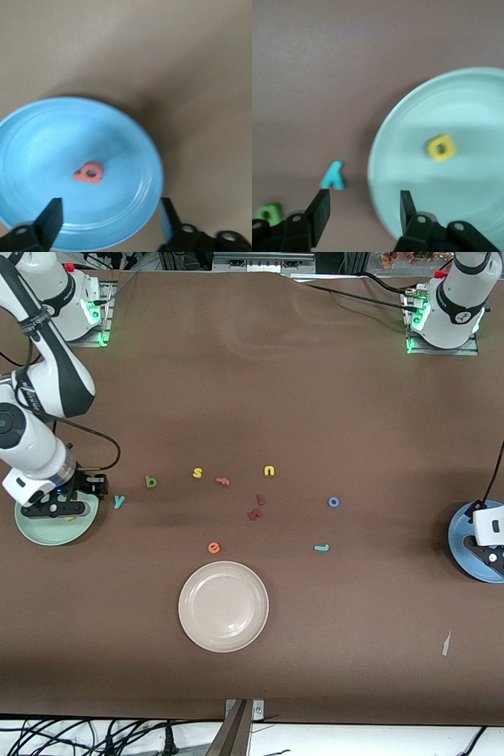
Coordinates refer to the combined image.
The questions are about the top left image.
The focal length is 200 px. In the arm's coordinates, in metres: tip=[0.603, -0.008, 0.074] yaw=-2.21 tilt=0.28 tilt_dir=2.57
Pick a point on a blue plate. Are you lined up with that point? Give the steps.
Blue plate: pixel (18, 158)
Going straight down, the gripper lands at: (113, 160)
Offset right in the picture ≈ -0.109 m
Offset up in the picture ≈ 0.005 m
Picture right, in the arm's axes = (cos(yaw), sin(yaw)) = (cos(-2.21), sin(-2.21)) = (-0.597, -0.803)
Picture up, in the arm's axes = (-sin(yaw), cos(yaw)) = (0.803, -0.597)
Move = offset right × picture right + offset up × picture up = -0.109 × (-0.597, -0.803) + 0.005 × (0.803, -0.597) = (0.069, 0.085) m
Target = tip + move = (0.603, -0.008) + (0.069, 0.085) = (0.672, 0.077) m
Length of the move = √(0.069² + 0.085²) = 0.109 m
Lined up (within 0.02 m)? 0.109 ≥ 0.02, so no
